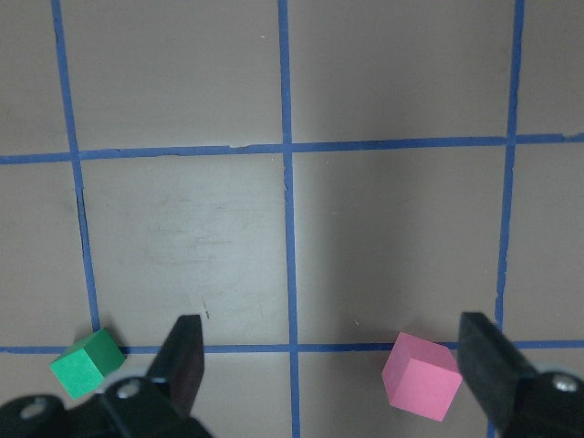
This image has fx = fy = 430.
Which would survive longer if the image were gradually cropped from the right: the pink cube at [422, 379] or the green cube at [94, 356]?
the green cube

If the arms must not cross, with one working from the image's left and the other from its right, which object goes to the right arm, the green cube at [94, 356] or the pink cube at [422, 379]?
the pink cube

